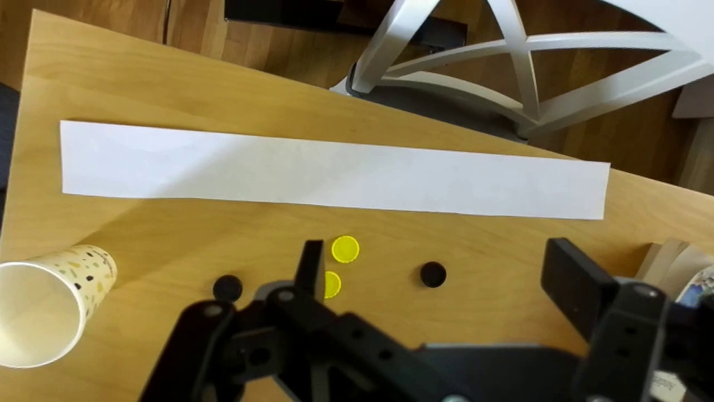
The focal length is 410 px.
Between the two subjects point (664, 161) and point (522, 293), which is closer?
point (522, 293)

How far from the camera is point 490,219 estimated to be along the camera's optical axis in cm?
51.1

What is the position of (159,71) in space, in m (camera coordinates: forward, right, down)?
(0.422, -0.206, -0.136)

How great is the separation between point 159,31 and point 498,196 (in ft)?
3.258

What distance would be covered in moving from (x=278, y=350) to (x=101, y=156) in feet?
1.322

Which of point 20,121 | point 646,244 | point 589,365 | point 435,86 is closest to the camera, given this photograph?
point 589,365

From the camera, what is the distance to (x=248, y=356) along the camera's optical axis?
11.2 cm

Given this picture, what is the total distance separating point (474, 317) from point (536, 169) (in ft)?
0.666

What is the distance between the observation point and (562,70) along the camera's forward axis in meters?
1.205

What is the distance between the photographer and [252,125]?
0.446 metres

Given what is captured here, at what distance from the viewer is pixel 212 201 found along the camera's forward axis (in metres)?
0.449

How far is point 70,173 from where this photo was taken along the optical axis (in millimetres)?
421

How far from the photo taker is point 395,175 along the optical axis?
1.582ft

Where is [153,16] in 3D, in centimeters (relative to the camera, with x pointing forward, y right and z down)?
(106.1, -53.2, -48.5)

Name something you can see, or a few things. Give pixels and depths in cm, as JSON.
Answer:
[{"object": "white strip", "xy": [334, 173], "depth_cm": 46.9}]

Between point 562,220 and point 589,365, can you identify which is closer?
point 589,365

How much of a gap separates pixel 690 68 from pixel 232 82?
516 millimetres

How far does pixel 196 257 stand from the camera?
45.4cm
